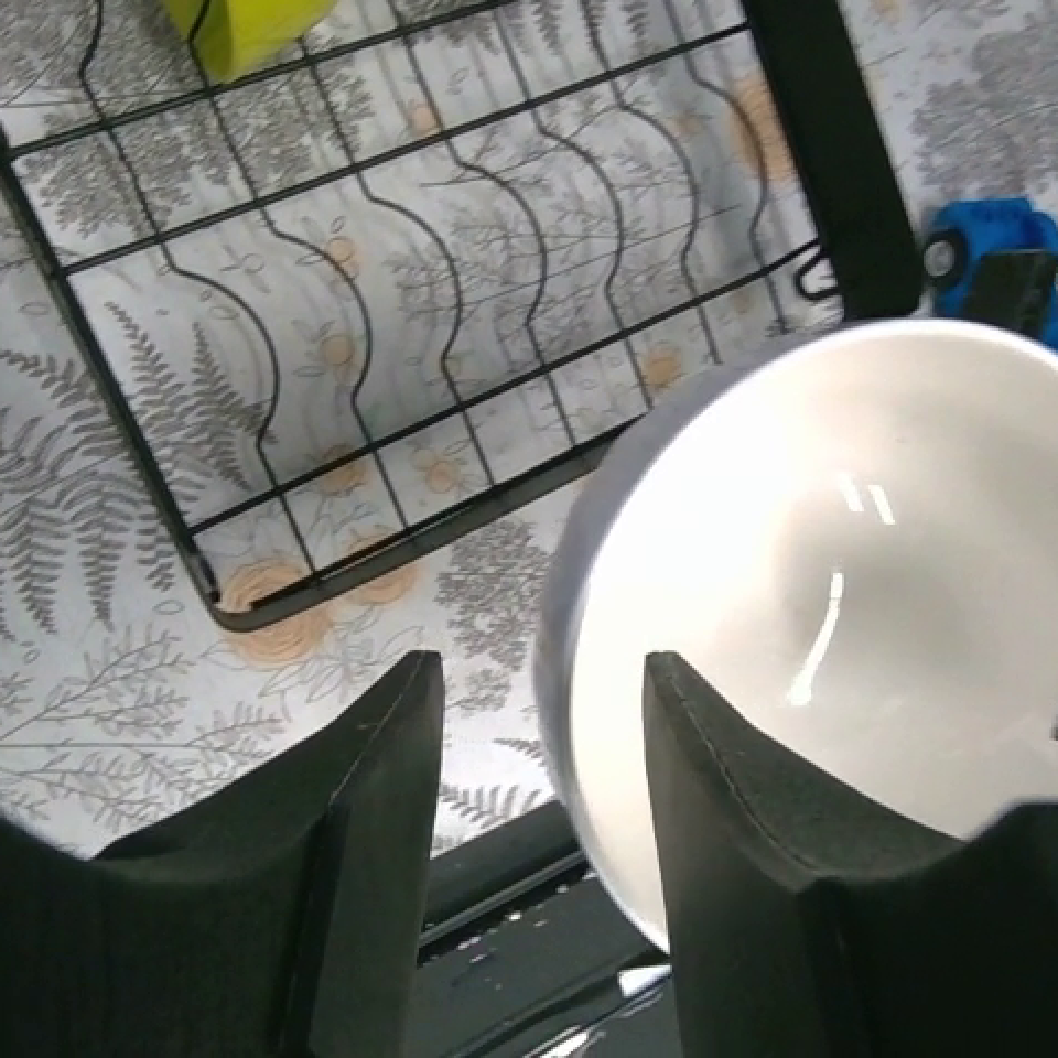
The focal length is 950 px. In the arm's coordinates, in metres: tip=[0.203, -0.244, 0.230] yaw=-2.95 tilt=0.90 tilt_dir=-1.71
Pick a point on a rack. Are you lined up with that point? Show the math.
Rack: pixel (360, 397)
Going straight down, the gripper lands at: (548, 658)
Offset right in the image ≈ 0.010 m, after correcting for the viewing angle (in raw pixels, the point is left of the landing spot)
Offset up in the image ≈ 0.063 m
Image right, in the arm's axes = (cos(yaw), sin(yaw)) = (cos(-2.95), sin(-2.95)) = (-0.982, -0.190)
Image up, in the arm's axes = (-sin(yaw), cos(yaw)) = (0.190, -0.982)
Move = offset right · image right + offset up · image up = 0.010 · (-0.982, -0.190) + 0.063 · (0.190, -0.982) = (0.002, -0.064) m
New position = tip + move = (0.203, -0.244) + (0.002, -0.064) = (0.205, -0.308) m
Distance to move = √(0.002² + (-0.064)²) = 0.064 m
Lined up (within 0.02 m)? 0.064 ≥ 0.02, so no
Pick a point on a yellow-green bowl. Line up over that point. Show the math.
Yellow-green bowl: pixel (230, 49)
Going straight down, the gripper lands at: (548, 658)
Offset right in the image ≈ -0.039 m
Offset up in the image ≈ 0.153 m
Image right, in the arm's axes = (cos(yaw), sin(yaw)) = (cos(-2.95), sin(-2.95)) = (-0.982, -0.190)
Image up, in the arm's axes = (-sin(yaw), cos(yaw)) = (0.190, -0.982)
Move = offset right · image right + offset up · image up = -0.039 · (-0.982, -0.190) + 0.153 · (0.190, -0.982) = (0.067, -0.143) m
New position = tip + move = (0.203, -0.244) + (0.067, -0.143) = (0.270, -0.387) m
Distance to move = √(0.067² + (-0.143)²) = 0.158 m
Lined up before the move (within 0.02 m)? 0.158 ≥ 0.02, so no
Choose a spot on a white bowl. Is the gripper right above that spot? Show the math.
White bowl: pixel (865, 527)
Going straight down, the gripper lands at: (548, 658)
Offset right in the image ≈ 0.074 m
Offset up in the image ≈ 0.019 m
Image right, in the arm's axes = (cos(yaw), sin(yaw)) = (cos(-2.95), sin(-2.95)) = (-0.982, -0.190)
Image up, in the arm's axes = (-sin(yaw), cos(yaw)) = (0.190, -0.982)
Move = offset right · image right + offset up · image up = 0.074 · (-0.982, -0.190) + 0.019 · (0.190, -0.982) = (-0.069, -0.033) m
New position = tip + move = (0.203, -0.244) + (-0.069, -0.033) = (0.134, -0.277) m
Distance to move = √((-0.069)² + (-0.033)²) = 0.076 m
Lined up (within 0.02 m)? 0.076 ≥ 0.02, so no
